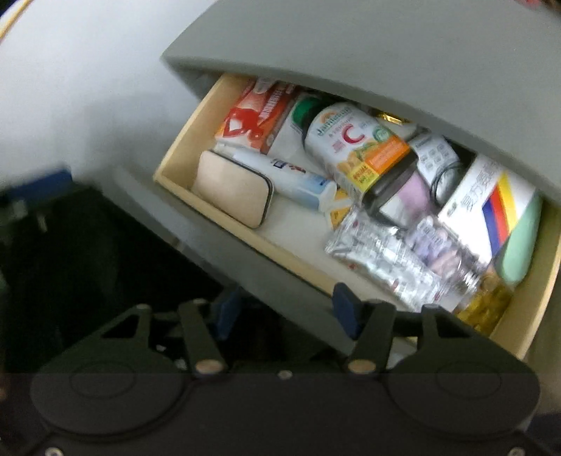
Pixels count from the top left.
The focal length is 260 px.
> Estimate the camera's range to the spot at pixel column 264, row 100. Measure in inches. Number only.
13.4
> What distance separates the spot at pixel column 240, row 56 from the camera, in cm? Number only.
22.3
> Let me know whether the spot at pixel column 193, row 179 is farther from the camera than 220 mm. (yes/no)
yes
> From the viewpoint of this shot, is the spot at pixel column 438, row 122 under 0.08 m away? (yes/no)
no
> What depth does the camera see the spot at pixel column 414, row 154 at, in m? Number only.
0.244
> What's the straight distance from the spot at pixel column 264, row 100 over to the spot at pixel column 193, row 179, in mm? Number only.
153
